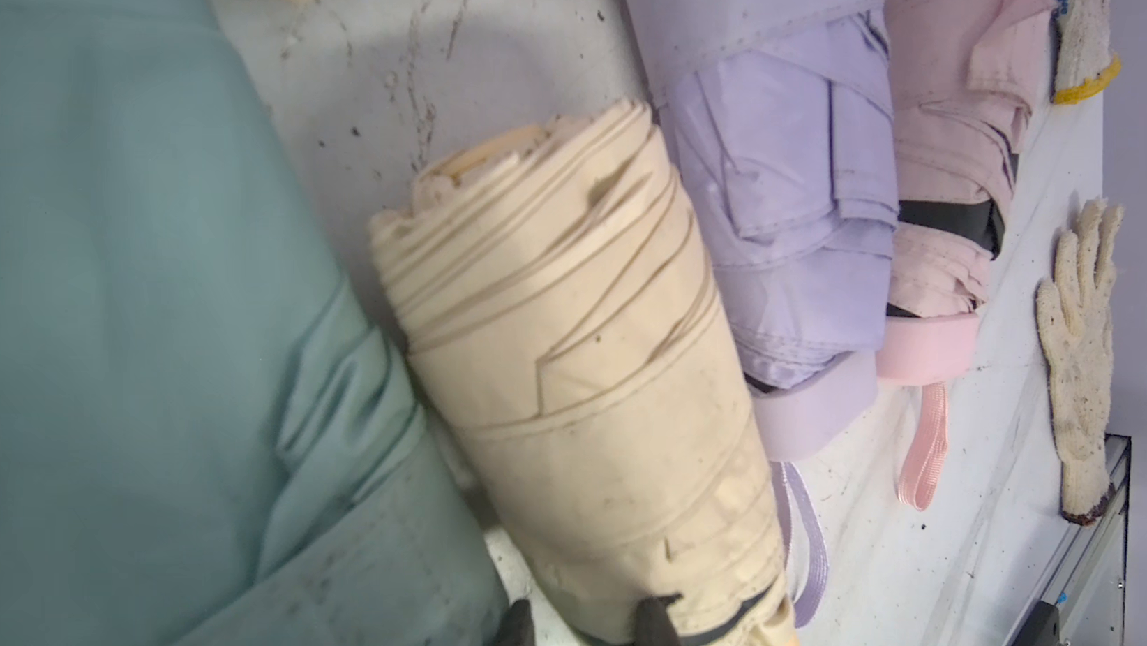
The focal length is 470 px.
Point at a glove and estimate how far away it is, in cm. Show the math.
Pixel: (1075, 298)
Endpoints: (1068, 519), (1081, 212)
Size in the image = √((1081 − 1068)² + (519 − 212)²) = 307 px
Actual size ≈ 21.1 cm
Depth = focal length × actual size / size in the image = 470 × 21.1 / 307 = 32.3 cm
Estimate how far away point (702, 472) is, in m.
0.09
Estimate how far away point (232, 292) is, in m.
0.06
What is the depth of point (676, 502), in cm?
8.5
